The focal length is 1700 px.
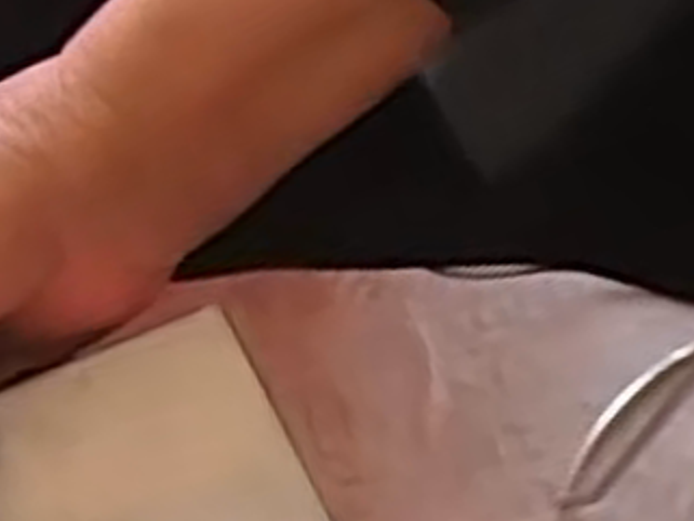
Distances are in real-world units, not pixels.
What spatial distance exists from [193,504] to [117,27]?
96 millimetres

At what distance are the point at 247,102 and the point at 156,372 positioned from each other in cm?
6.1

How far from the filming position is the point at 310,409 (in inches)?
32.16

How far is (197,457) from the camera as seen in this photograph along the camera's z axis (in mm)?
344

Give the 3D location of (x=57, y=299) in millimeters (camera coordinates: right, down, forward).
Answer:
(-59, 8, 342)

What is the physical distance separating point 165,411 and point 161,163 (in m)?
0.053

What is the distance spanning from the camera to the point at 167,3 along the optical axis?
12.85 inches

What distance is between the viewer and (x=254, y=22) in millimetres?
325

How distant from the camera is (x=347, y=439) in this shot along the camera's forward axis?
2.689ft

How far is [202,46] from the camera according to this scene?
0.325m

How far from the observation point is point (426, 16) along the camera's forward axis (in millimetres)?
332

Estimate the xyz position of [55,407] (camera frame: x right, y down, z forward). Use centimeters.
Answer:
(-6.0, 3.0, 34.5)

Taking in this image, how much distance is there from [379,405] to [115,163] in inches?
20.01

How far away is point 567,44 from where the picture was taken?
12.30 inches

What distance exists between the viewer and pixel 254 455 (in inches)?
13.57

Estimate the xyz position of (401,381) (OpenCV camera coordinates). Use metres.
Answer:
(0.026, 0.059, 0.828)
